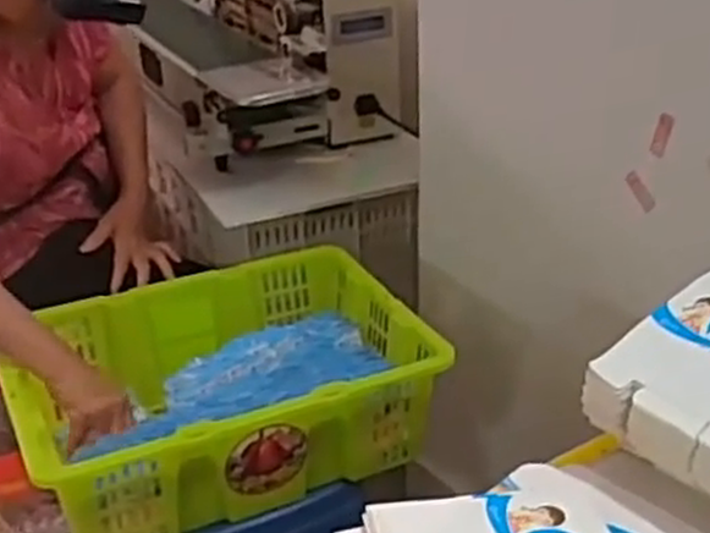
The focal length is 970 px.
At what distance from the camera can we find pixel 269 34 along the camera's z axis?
5.365ft

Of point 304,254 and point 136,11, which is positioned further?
point 304,254

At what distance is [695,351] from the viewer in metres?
0.730

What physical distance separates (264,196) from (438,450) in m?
0.498

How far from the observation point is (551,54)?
3.846ft

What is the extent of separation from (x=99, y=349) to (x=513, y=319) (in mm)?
561

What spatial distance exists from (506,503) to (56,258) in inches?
35.51

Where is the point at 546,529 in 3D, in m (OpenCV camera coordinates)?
(0.138, 0.190, 0.684)

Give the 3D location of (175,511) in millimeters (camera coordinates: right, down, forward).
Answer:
(-196, 269, 1063)

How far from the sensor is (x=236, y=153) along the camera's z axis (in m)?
1.525

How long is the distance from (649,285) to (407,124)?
612mm

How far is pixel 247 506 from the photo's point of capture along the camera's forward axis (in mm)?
1108

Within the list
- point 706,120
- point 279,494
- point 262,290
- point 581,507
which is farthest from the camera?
point 262,290

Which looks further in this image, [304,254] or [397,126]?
[397,126]

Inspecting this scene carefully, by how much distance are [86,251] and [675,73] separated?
0.856 meters

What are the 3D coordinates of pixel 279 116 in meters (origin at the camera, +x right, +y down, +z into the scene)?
(-0.119, -0.237, 1.558)

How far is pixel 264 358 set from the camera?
1236 millimetres

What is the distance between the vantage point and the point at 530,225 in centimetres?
127.9

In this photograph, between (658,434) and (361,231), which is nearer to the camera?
(658,434)

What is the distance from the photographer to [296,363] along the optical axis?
4.041 ft

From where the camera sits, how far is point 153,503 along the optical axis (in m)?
1.040

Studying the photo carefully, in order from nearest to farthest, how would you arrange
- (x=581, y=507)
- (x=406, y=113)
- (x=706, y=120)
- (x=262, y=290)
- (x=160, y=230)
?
(x=581, y=507), (x=706, y=120), (x=262, y=290), (x=406, y=113), (x=160, y=230)

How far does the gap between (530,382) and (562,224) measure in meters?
0.251
